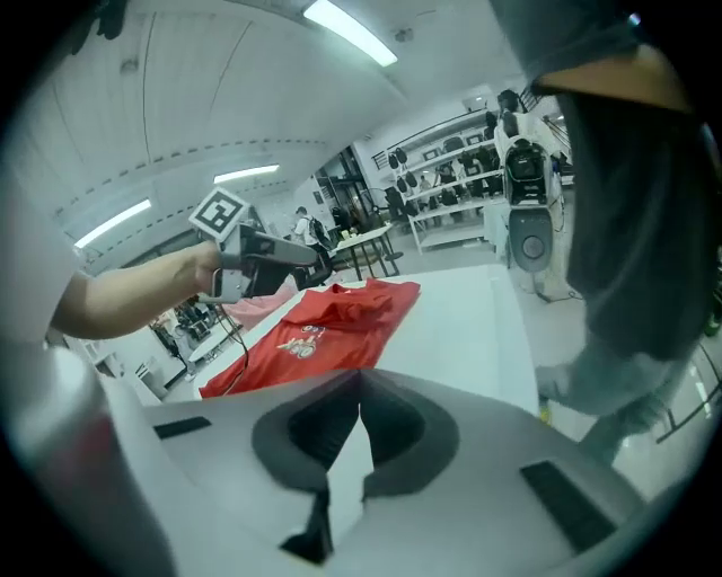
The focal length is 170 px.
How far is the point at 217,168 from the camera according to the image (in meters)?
2.005

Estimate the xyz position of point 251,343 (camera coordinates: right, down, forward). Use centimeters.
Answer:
(-36.5, 19.4, 50.4)

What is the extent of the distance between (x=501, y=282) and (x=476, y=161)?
8.922ft

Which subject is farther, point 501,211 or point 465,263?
point 465,263

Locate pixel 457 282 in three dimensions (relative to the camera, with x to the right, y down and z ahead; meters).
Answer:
(0.221, -0.008, 0.353)

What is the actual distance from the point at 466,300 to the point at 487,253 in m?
2.347

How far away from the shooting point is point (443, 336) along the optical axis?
0.786 feet

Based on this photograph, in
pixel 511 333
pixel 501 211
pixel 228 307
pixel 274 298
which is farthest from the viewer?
pixel 274 298

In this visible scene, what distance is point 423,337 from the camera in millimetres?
258

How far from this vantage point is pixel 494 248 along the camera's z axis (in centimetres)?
199.2

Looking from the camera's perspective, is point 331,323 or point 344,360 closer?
point 344,360

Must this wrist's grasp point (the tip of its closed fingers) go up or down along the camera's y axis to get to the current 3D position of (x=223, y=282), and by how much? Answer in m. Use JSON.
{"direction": "up", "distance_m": 0.058}

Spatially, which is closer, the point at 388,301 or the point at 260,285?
the point at 260,285

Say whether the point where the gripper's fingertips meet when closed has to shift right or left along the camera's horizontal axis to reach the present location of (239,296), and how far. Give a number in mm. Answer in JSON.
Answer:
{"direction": "left", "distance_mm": 161}

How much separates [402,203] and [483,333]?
149.82 inches

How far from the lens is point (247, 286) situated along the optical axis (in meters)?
0.243

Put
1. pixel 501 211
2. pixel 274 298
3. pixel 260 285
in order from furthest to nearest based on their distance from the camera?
pixel 274 298
pixel 501 211
pixel 260 285

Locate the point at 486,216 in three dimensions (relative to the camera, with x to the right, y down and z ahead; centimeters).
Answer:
(153.7, -83.2, 169.1)

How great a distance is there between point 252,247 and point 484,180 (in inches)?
151.68

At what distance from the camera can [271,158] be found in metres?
2.589

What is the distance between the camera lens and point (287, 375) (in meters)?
0.281

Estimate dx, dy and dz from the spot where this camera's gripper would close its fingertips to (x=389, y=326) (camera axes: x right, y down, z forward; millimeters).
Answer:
(60, 18, 184)

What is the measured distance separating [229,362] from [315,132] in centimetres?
377.1

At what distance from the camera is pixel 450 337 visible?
23.3 centimetres

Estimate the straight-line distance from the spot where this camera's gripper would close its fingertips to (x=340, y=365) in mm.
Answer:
166

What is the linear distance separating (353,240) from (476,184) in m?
2.731

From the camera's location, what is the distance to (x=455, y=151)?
1.837 m
